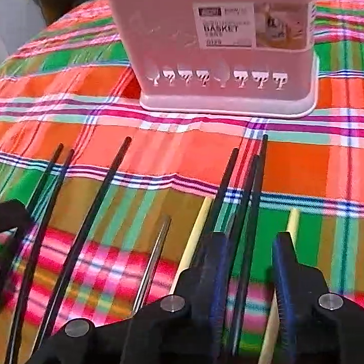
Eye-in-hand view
Operator: distance camera the surface at x=236, y=259
Robot: roughly 15.7cm
Operator: Please report the distance between the lens and the surface at x=98, y=190.
Robot: roughly 21.3cm
Operator: Compute the depth of the surface at x=89, y=22 in camera coordinates.
Robot: roughly 45.1cm
Operator: Is it the surface at x=289, y=160 or the surface at x=98, y=1 that's closer to the camera?
Robot: the surface at x=289, y=160
Operator: please estimate depth for the surface at x=9, y=260
Robot: roughly 19.7cm
Operator: Quick one: depth of the surface at x=32, y=4?
Robot: roughly 120.5cm
